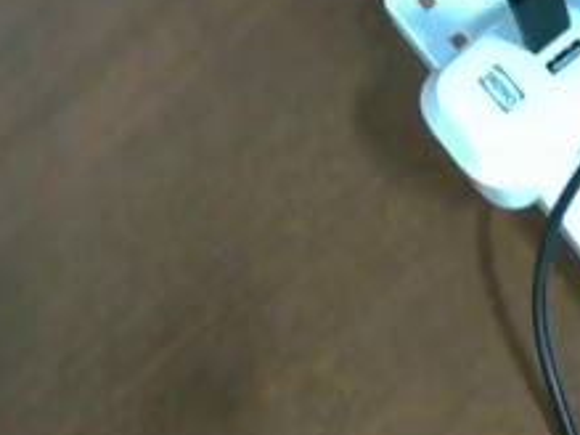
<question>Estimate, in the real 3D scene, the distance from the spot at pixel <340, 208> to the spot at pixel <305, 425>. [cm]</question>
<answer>Somewhere around 8.7 cm.</answer>
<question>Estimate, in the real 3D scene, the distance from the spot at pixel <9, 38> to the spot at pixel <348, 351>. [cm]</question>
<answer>Somewhere around 23.2 cm.</answer>
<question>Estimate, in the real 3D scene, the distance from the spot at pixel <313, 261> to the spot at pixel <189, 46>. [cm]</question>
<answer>Somewhere around 11.9 cm.</answer>
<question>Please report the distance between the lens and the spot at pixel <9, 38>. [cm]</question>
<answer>Close to 44.0 cm.</answer>
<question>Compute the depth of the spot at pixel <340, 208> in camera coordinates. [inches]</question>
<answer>Around 13.6 in.</answer>
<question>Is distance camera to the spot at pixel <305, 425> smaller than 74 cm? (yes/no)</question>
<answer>Yes</answer>
